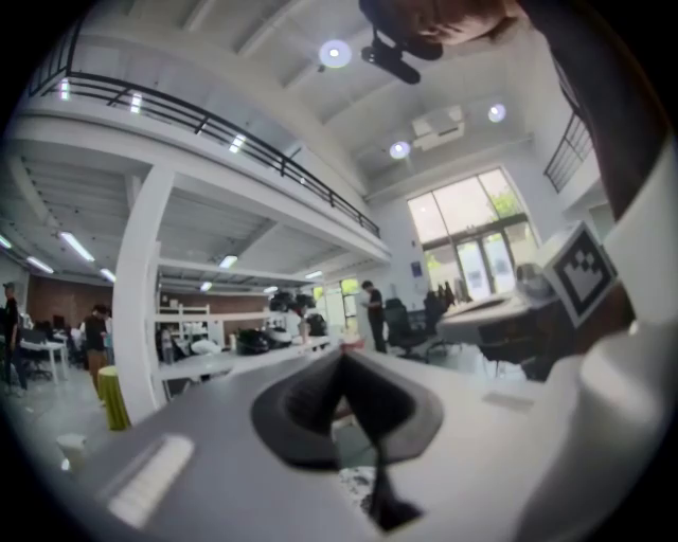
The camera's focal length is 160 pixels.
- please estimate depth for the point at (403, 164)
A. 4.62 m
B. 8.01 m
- A. 4.62 m
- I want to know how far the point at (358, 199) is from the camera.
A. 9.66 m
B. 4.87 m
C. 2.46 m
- B. 4.87 m
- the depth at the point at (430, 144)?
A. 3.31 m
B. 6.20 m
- A. 3.31 m
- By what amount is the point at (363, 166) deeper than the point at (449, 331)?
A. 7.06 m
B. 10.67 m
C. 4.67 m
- C. 4.67 m
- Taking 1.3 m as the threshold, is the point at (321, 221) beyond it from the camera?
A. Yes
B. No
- A. Yes
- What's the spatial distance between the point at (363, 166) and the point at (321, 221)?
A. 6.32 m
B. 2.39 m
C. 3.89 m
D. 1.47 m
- C. 3.89 m
